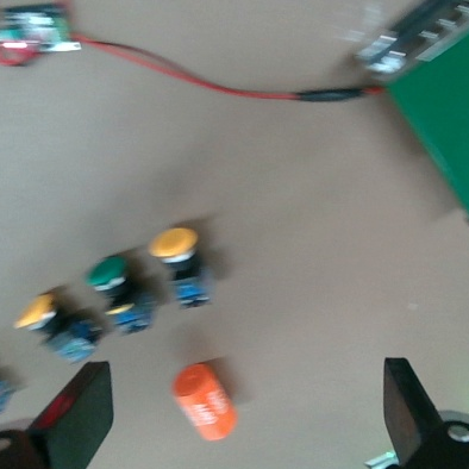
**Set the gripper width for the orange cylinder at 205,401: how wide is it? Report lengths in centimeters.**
Approximately 5 centimeters.

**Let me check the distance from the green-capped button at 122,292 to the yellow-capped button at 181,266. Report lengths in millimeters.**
Approximately 75 millimeters.

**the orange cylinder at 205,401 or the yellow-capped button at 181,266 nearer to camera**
The yellow-capped button.

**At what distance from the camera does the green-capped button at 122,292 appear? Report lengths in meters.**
Approximately 0.46 meters.

